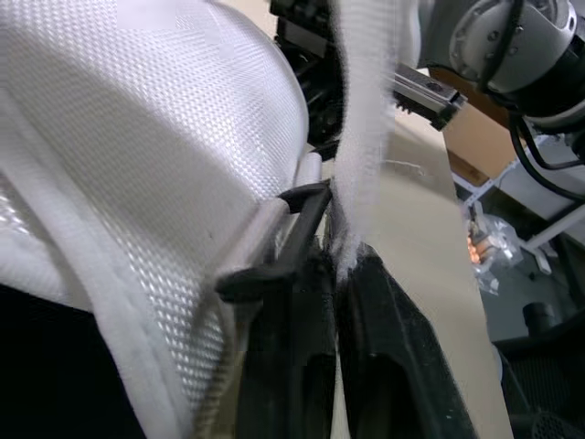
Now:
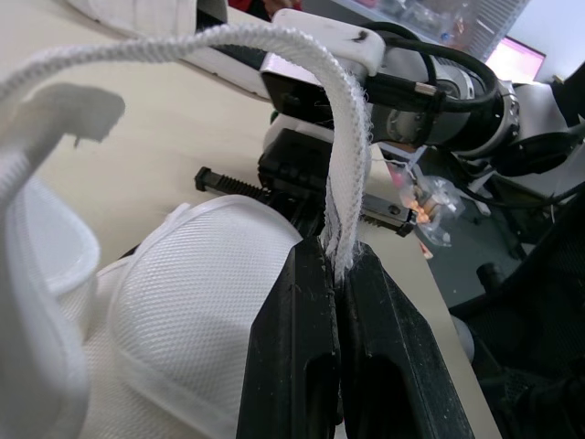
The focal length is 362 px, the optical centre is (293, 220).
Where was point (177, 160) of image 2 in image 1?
hidden
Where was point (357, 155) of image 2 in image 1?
moved
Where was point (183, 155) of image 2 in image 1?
hidden
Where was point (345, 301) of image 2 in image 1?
on the gripper
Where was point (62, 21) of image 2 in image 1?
out of view
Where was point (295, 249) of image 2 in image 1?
on the gripper
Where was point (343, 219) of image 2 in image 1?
moved
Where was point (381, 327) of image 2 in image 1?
on the gripper
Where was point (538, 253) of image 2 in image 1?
out of view
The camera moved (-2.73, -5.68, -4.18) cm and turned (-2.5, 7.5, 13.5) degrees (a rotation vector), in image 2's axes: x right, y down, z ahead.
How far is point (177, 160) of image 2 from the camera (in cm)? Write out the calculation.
In image 1: hidden, so can't triangulate
Estimated depth ≈ 25.3 cm
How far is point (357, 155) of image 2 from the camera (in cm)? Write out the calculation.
In image 1: it moved, so can't triangulate
Estimated depth ≈ 6.9 cm
